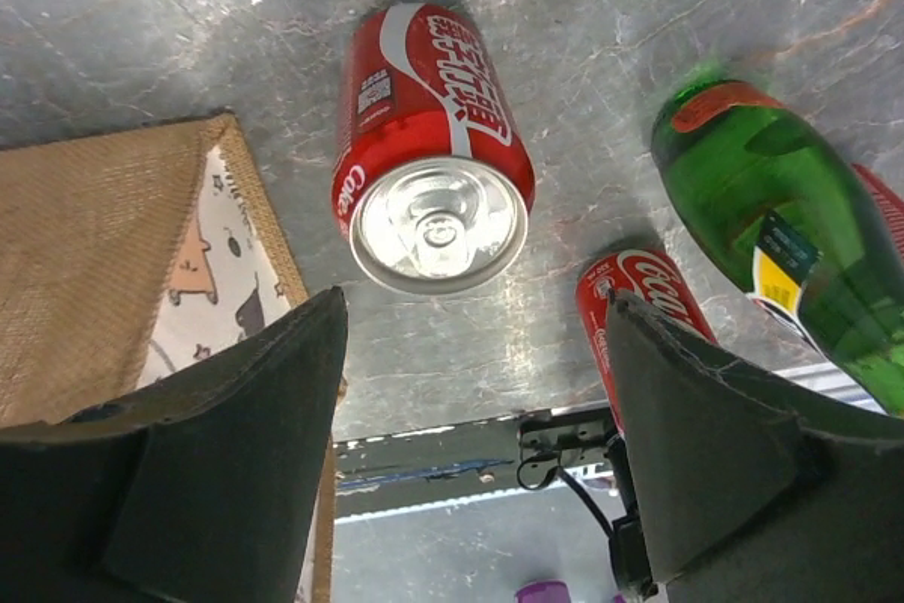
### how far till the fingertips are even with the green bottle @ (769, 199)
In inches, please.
2.9 inches ahead.

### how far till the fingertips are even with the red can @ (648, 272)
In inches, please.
4.5 inches ahead.

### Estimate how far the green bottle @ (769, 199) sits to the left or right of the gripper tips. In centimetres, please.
11.2 centimetres to the right.

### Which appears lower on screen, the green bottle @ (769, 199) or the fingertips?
In the picture, the fingertips appear lower than the green bottle @ (769, 199).

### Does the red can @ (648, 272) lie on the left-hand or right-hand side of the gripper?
Right, no doubt.

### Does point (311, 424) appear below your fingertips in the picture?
Yes.

